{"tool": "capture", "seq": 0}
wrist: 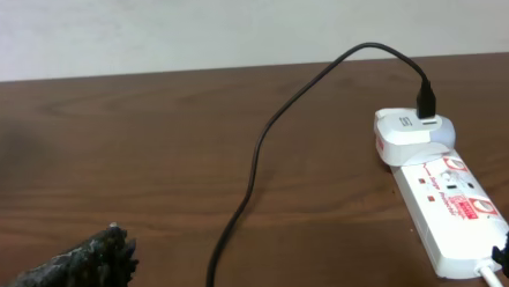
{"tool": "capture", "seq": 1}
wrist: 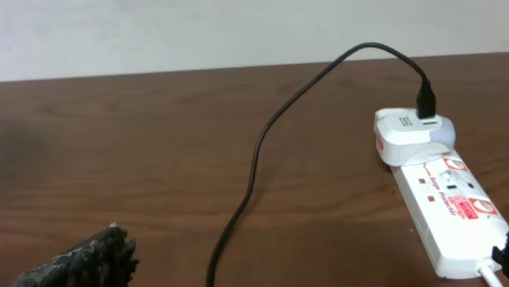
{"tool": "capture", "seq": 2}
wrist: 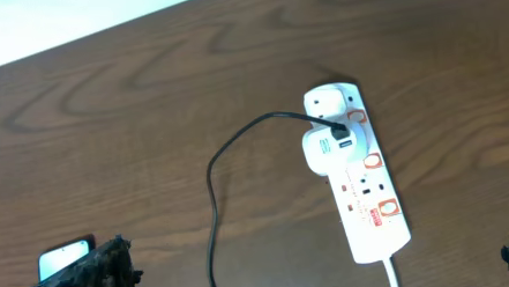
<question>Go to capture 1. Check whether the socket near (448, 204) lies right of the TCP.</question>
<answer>Yes</answer>
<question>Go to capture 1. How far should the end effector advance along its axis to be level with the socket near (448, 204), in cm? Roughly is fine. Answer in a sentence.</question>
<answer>In the gripper's forward direction, the gap from the tips to the socket near (448, 204) measures 18 cm.</answer>
